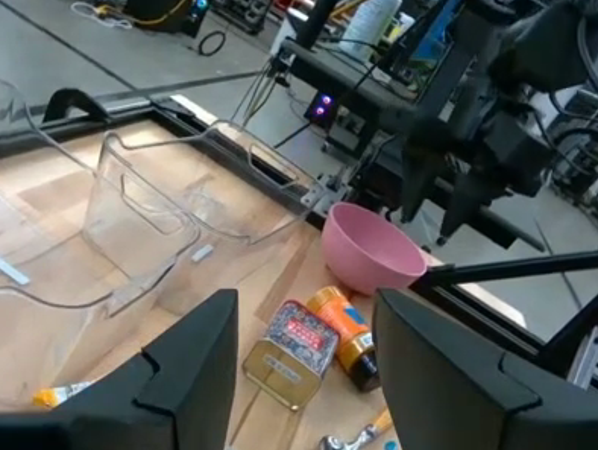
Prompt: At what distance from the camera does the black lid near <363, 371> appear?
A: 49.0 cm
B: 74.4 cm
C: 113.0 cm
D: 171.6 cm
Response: A

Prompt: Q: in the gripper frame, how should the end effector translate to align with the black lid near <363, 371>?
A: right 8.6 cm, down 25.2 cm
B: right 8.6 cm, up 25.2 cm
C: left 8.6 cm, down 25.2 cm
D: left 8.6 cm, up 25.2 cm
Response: A

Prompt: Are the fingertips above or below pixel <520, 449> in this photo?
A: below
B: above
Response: B

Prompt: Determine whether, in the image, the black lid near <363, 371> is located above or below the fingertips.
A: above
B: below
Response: B

